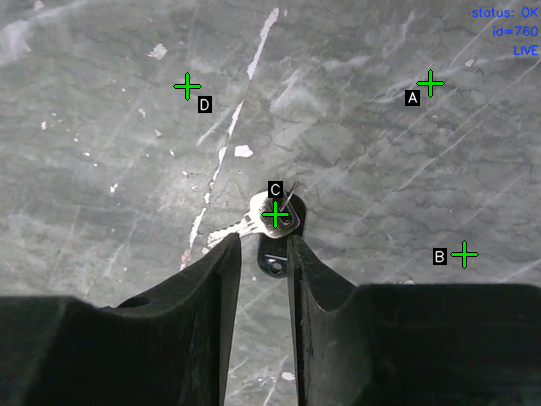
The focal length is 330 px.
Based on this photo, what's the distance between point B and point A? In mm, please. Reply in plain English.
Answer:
Looks like 85mm.
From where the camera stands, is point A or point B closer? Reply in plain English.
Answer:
Point A is the nearer one.
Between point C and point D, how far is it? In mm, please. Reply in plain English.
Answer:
It comes to 74mm.
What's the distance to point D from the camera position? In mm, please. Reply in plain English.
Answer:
155mm.
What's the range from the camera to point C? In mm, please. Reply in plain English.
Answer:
I'd estimate 168mm.
